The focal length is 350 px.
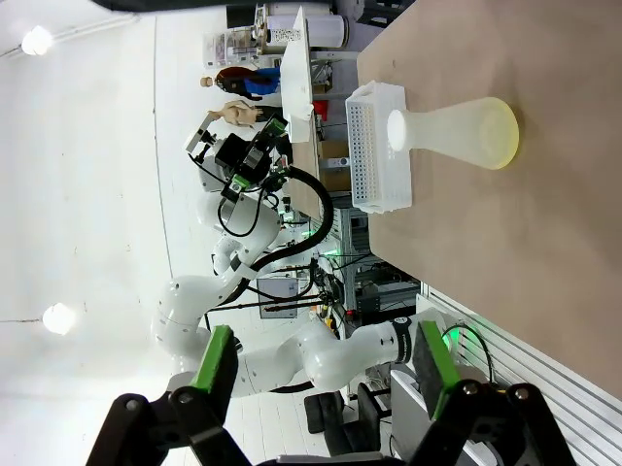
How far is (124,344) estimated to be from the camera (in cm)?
446.7

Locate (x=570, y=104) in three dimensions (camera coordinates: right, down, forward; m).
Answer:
(0.291, -0.153, 0.303)

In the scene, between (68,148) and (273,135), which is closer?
(273,135)

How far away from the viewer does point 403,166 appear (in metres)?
0.730

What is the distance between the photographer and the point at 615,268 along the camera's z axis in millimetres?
272

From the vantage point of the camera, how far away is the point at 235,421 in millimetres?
3216

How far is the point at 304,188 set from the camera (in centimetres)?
212.7

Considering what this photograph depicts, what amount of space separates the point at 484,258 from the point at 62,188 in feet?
16.893

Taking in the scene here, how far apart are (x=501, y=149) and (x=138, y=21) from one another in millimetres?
5381

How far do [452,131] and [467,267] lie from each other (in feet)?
1.010

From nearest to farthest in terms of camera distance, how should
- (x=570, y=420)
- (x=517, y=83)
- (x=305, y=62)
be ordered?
(x=517, y=83) → (x=570, y=420) → (x=305, y=62)

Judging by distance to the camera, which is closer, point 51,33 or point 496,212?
point 496,212

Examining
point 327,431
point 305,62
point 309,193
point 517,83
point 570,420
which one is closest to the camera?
point 517,83

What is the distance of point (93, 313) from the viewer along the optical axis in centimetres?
428.5

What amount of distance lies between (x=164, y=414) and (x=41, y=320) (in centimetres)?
575.5

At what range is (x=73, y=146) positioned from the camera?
3927mm

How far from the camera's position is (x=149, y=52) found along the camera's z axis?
159.29 inches

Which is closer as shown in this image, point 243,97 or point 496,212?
point 496,212

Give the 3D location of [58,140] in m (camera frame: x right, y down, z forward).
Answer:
(-3.571, -1.370, 3.846)

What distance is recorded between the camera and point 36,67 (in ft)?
11.614

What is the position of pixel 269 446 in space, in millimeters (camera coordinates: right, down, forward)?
(-434, 1995, 2953)

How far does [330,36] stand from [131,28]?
296.1 centimetres

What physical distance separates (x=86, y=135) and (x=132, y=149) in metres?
0.747
